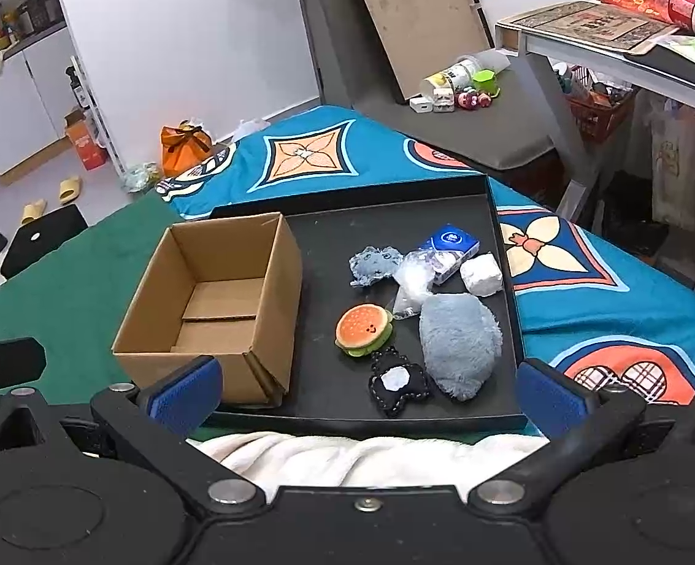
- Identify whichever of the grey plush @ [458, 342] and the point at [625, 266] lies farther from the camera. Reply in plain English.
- Farther: the point at [625, 266]
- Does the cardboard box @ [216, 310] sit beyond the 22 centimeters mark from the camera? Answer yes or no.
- yes
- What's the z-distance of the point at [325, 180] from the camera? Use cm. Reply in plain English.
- Around 70.5 centimeters.
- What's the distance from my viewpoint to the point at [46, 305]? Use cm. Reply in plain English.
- 62.5 centimeters.
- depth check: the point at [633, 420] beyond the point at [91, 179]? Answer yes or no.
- no
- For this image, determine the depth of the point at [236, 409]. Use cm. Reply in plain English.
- Close to 42.4 centimeters.
